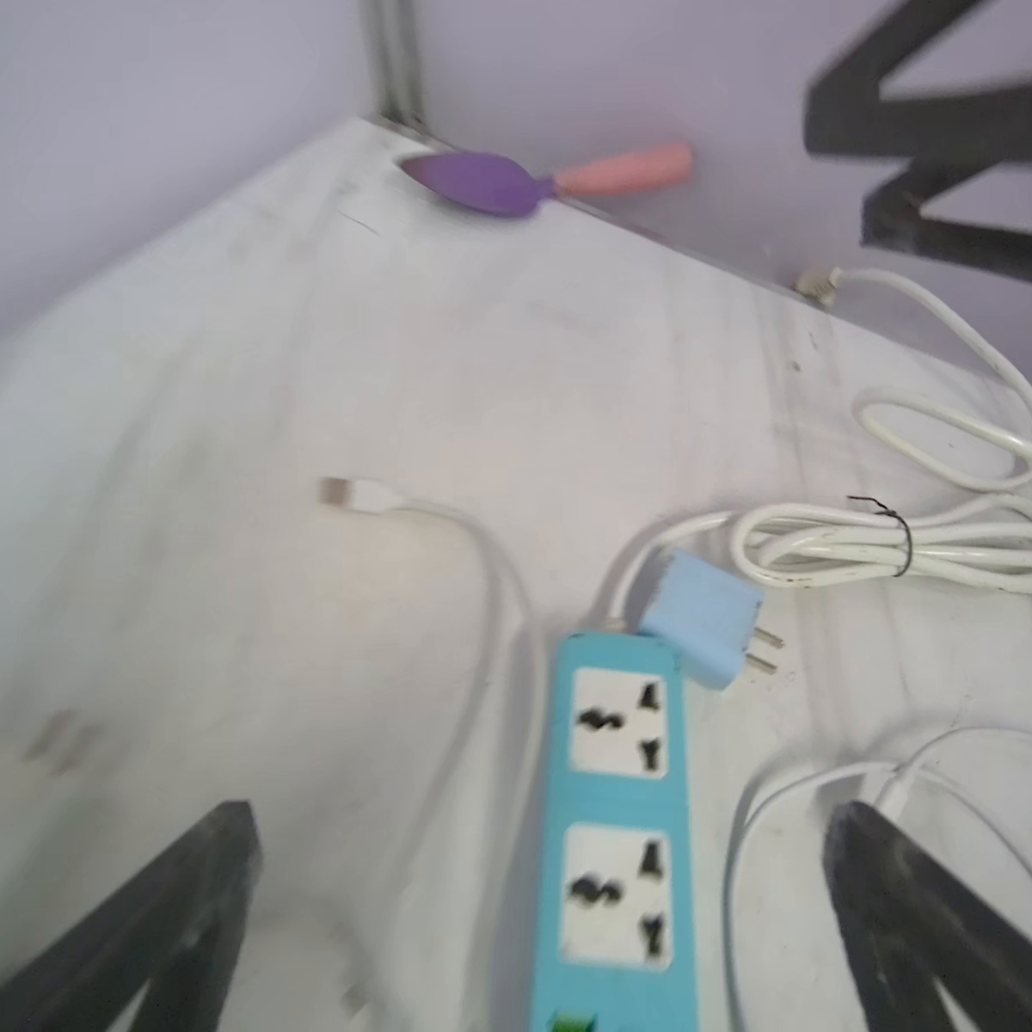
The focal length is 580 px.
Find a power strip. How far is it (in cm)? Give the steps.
Location: (617, 801)
Edges: (543, 832), (690, 832)
Apparent size = 690 - 543 = 147 px
Actual size ~ 5.2 cm
Distance from the camera = focal length * actual size / apparent size = 580 * 5.2 / 147 = 20.5 cm
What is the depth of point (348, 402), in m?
0.333
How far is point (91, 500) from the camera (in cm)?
28.7
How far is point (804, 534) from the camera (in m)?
0.298
